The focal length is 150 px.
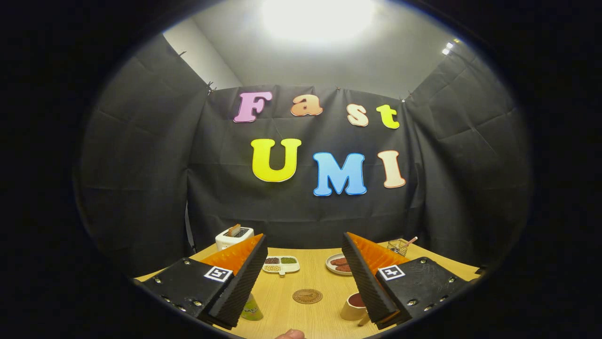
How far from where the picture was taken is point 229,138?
37.09 inches

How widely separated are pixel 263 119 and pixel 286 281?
108.7cm

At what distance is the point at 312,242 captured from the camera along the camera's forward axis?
0.83 meters

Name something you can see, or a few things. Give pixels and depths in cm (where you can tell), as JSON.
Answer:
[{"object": "plate", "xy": [340, 264], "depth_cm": 52.3}, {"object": "bottle", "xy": [251, 310]}, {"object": "small wire basket", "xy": [399, 246]}, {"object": "round brown coaster", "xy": [307, 296]}, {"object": "white toaster", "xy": [229, 241], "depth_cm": 47.5}, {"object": "cup", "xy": [353, 306]}]

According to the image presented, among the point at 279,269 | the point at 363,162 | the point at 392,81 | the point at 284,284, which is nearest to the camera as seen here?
the point at 284,284

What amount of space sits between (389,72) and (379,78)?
0.22 meters

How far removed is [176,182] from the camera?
2.444 ft

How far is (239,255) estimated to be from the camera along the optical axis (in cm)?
9.9

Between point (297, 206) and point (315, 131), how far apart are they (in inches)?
22.69

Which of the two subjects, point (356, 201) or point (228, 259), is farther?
point (356, 201)

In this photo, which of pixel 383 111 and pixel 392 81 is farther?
pixel 392 81

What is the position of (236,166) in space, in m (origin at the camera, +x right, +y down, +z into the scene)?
(-0.439, -0.066, 0.902)

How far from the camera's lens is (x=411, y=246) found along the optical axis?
0.57m

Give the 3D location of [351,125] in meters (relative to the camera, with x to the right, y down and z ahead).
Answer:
(0.327, -0.409, 1.023)

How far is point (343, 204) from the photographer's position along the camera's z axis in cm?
89.1

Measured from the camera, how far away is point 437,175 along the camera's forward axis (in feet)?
2.47

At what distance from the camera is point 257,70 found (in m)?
1.77

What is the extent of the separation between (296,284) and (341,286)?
15.5cm
